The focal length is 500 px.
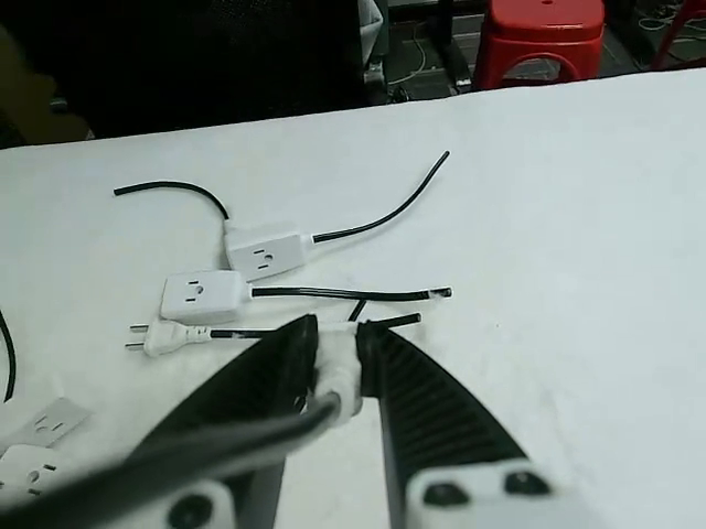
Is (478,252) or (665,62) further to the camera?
(665,62)

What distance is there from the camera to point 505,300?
310mm

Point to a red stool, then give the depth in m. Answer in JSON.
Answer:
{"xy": [541, 38], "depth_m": 1.174}

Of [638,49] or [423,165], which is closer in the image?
[423,165]

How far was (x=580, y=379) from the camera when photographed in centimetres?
27.2

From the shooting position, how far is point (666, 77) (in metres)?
0.44

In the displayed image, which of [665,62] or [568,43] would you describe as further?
[665,62]

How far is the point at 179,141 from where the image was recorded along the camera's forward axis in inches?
18.09

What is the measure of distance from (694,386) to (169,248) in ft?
1.11

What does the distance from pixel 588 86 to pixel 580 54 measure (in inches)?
34.59

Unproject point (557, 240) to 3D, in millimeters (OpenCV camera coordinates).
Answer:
(142, -11, 338)

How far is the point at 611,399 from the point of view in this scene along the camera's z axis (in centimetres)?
26.4

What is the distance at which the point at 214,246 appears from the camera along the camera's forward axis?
1.201 feet

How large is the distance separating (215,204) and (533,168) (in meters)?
0.25

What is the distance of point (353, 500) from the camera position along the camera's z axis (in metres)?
0.24

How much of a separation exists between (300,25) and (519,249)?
0.40 metres

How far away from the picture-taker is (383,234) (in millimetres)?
358

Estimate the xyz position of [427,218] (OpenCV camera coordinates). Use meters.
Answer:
(0.059, -0.028, 0.364)
